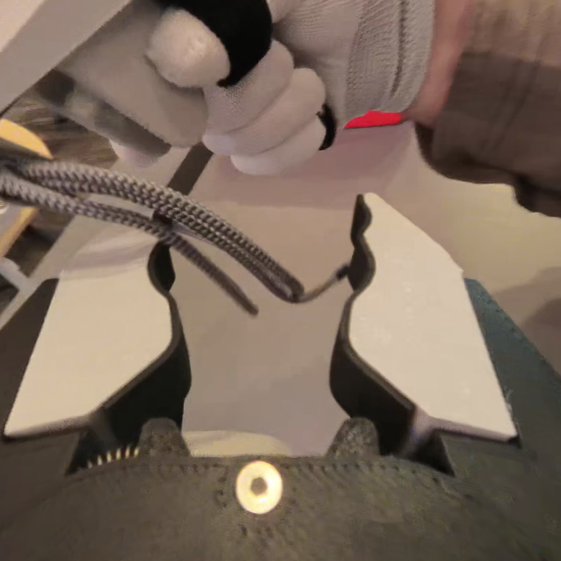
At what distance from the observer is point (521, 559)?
0.162 ft

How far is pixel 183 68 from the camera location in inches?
3.72

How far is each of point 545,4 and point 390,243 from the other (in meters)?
0.14

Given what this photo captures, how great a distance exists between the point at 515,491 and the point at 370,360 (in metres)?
0.03

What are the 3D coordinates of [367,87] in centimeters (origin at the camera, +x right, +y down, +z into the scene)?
(4.0, -9.0, 16.3)

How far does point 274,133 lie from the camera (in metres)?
0.15

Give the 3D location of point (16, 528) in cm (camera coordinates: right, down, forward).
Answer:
(-3.2, 2.9, 4.9)

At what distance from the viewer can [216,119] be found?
0.456 feet

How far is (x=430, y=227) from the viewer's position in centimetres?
33.0

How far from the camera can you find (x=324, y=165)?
40.9cm

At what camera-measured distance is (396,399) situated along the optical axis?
6.8 cm

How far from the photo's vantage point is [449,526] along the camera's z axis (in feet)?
0.17

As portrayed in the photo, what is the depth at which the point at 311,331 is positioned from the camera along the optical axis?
12.58 inches

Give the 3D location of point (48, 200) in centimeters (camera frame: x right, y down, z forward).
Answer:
(-5.5, -2.0, 8.5)
